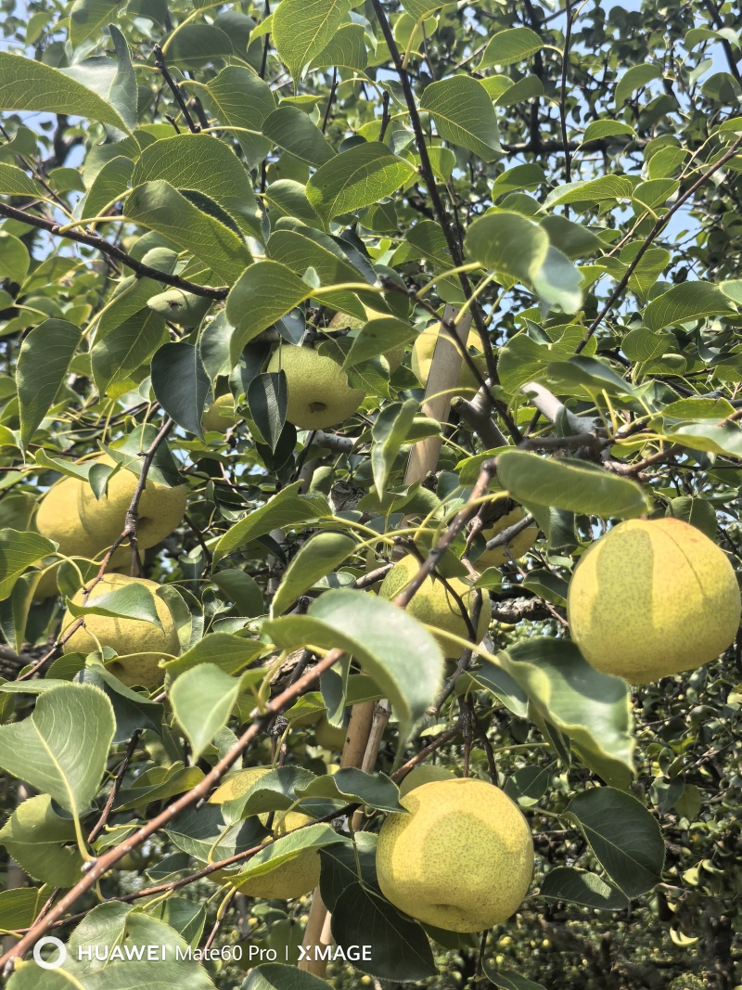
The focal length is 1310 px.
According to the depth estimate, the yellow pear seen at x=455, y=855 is 67.9 cm from the camera.
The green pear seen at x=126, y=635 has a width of 8.1 cm.
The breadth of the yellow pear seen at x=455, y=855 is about 8.2 cm.
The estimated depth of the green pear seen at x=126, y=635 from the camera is 88.5 cm.
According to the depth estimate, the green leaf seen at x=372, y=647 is 51.4 cm from the camera.
